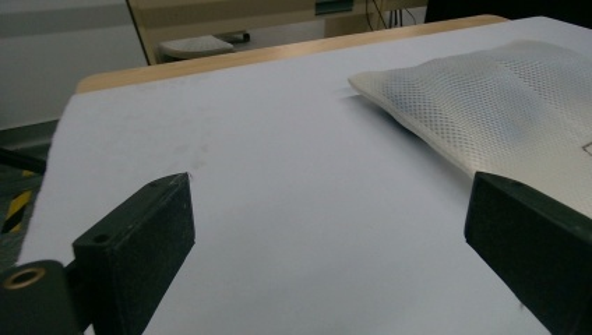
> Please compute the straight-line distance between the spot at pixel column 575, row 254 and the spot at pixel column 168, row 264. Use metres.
My estimate is 0.094 metres.
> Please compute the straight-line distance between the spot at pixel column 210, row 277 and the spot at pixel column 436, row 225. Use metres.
My estimate is 0.155 metres.
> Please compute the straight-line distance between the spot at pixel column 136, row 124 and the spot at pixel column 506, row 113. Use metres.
My estimate is 0.348 metres.
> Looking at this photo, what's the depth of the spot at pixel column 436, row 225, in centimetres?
It's about 21.1 centimetres away.
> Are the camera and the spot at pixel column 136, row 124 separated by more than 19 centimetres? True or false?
true
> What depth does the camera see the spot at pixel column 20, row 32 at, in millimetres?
Around 1051 millimetres.
